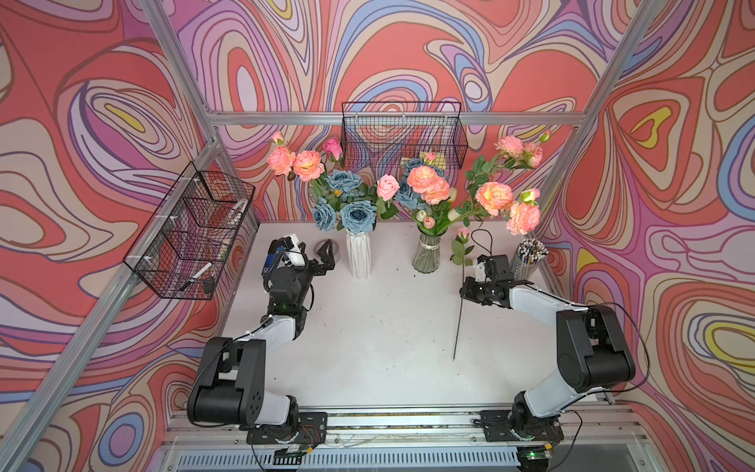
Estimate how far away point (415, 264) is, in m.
1.066
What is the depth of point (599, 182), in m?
0.876
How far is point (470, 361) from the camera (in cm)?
86.2
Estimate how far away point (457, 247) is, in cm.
103.3
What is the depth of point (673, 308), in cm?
65.7
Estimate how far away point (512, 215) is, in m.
0.600
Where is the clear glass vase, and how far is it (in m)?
(426, 258), 1.020 m
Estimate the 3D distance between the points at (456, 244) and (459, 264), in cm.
7.5
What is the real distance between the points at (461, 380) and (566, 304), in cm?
41.0
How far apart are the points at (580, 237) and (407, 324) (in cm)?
64.9
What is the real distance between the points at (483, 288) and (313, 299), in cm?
47.9
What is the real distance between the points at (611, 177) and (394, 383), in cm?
86.6
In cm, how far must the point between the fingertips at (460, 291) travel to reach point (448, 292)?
5.9
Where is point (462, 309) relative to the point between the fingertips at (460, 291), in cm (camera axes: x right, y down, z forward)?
-0.3, 5.3, -3.5
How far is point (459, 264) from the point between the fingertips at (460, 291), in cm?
9.6
